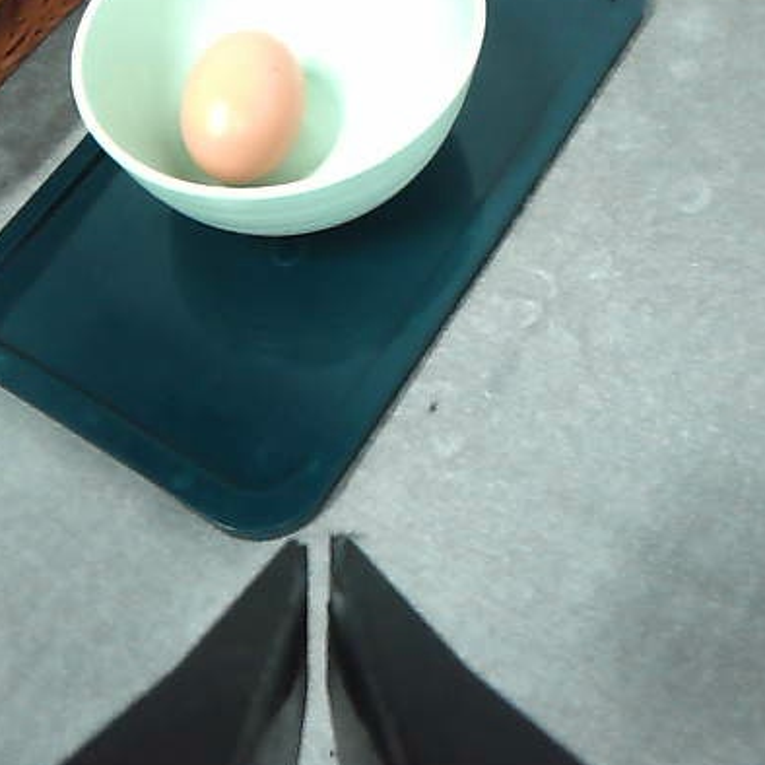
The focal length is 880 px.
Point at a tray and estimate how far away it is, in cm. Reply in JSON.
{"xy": [232, 364], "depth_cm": 29.5}
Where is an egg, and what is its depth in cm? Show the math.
Location: (245, 86)
Edges: (181, 107), (303, 107)
Size in the image = 303 − 181 = 122 px
Real size ≈ 4.2 cm
Distance from the camera = focal length × real size / size in the image = 880 × 4.2 / 122 = 30.3 cm
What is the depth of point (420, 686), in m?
0.08
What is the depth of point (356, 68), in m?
0.33
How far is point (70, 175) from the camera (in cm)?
34.1
